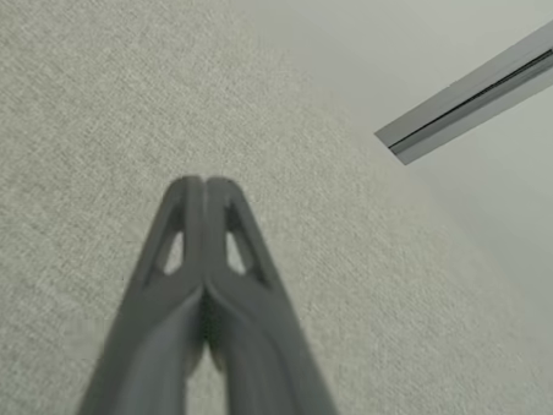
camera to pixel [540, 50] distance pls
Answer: 27.0 inches.
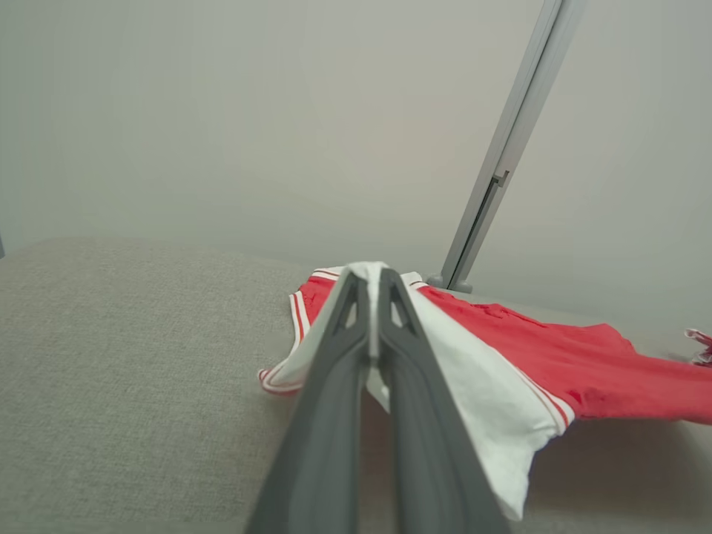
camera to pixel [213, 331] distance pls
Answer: 13.3 inches.
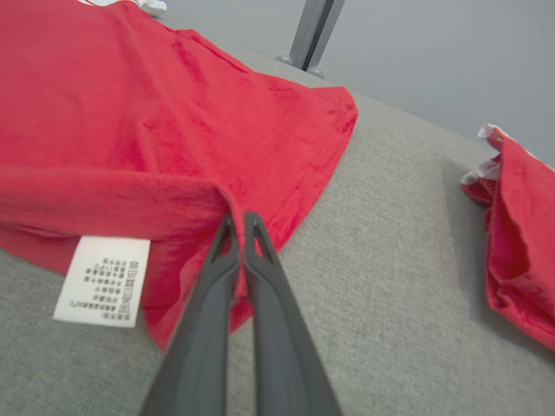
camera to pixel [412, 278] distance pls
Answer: 7.2 inches.
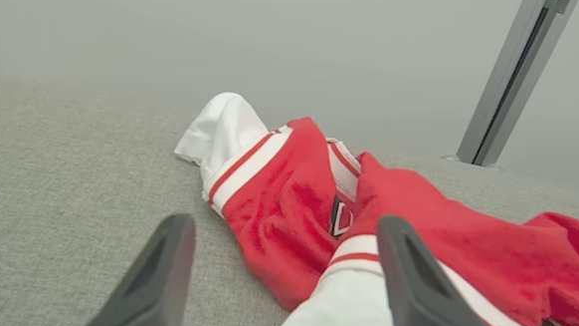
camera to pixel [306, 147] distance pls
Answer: 11.6 inches.
